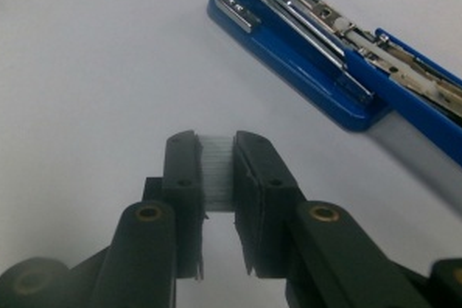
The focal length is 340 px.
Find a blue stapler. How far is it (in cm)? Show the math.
Position in the image: (360, 73)
Opposite edges: (342, 126), (398, 40)
Size in the image = sqrt((398 - 342)^2 + (126 - 40)^2) = 103 px
Physical size ≈ 4.9 cm
Distance = focal length * physical size / size in the image = 340 * 4.9 / 103 = 16.2 cm
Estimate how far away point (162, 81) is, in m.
0.209
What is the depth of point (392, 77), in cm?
15.6
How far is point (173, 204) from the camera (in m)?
0.076
